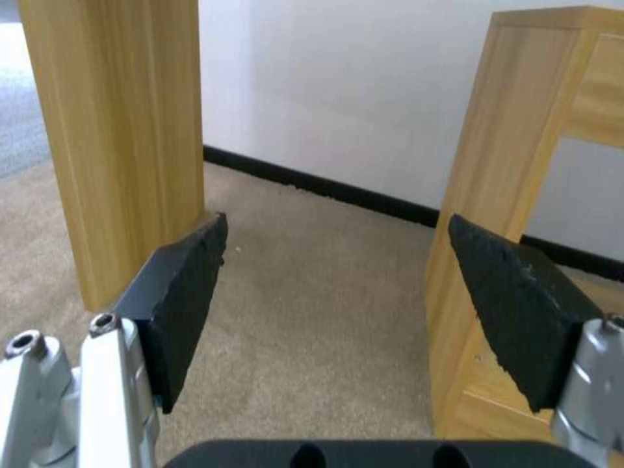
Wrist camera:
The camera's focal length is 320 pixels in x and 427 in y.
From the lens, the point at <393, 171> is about 1.033 m away.
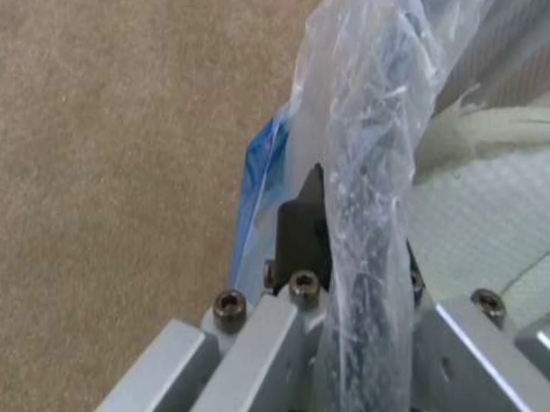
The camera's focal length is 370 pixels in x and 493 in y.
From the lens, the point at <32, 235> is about 0.407 m away.
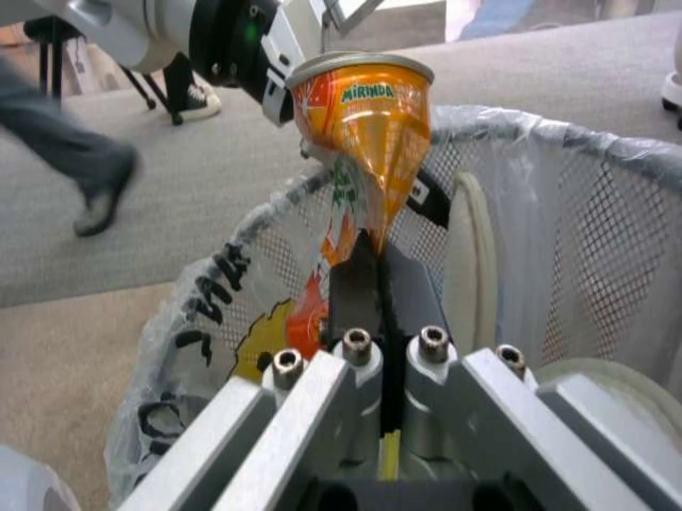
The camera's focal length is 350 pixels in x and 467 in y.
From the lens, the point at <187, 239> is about 0.987 m away.
